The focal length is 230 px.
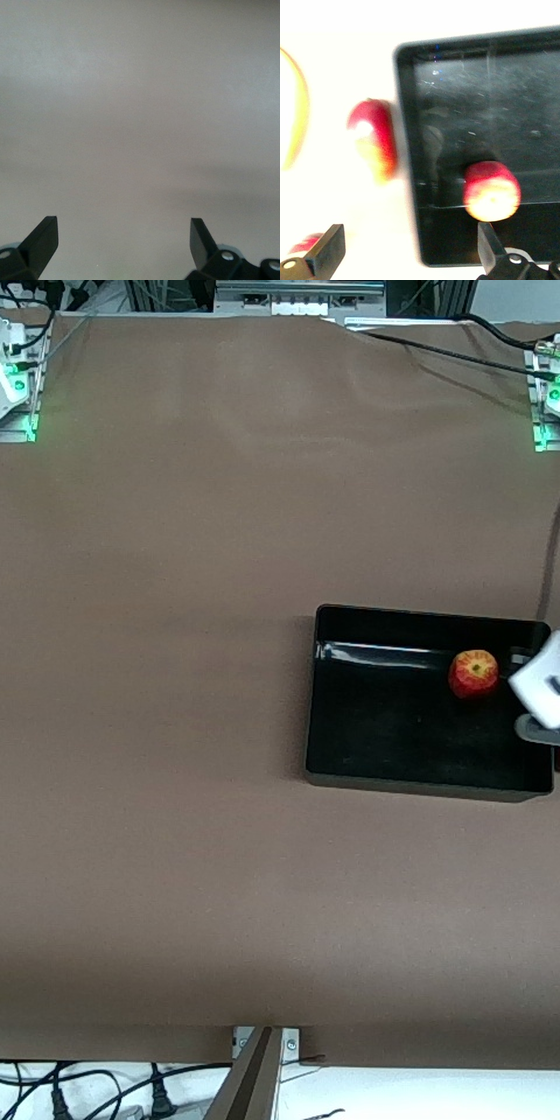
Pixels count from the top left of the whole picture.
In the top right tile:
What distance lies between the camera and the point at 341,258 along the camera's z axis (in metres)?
0.146

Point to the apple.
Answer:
(492, 190)

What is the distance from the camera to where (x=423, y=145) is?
313mm

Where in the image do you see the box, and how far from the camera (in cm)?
(542, 105), 28.3 cm

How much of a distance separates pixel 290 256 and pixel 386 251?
0.143 metres

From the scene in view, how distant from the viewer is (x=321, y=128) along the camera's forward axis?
319 mm

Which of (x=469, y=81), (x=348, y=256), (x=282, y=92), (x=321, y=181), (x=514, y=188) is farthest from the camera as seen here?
(x=348, y=256)

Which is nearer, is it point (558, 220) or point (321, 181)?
point (558, 220)

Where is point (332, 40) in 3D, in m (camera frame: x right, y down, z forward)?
(-0.108, -0.122, 0.281)

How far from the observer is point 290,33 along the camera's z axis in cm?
28.2

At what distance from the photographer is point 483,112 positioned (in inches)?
11.52

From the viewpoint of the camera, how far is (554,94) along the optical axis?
277 millimetres

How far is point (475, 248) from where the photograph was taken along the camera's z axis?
10.62 inches

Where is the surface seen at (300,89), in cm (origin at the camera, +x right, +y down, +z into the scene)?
(-15.6, -6.7, 29.9)

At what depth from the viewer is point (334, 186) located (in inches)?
13.73

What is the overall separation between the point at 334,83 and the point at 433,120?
5.40 inches

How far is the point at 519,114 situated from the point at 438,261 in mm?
208

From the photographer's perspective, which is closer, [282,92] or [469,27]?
[469,27]

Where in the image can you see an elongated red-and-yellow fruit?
[374, 146]

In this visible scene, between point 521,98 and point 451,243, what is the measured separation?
8.02 inches
